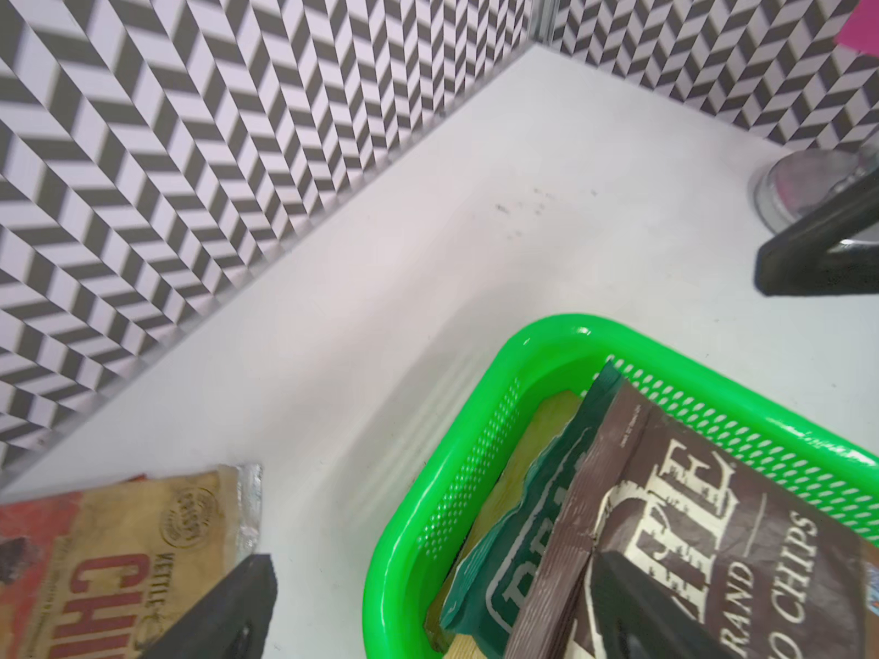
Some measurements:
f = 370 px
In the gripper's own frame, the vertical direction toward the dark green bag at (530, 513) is down.
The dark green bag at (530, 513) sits 16 cm from the gripper's fingertips.
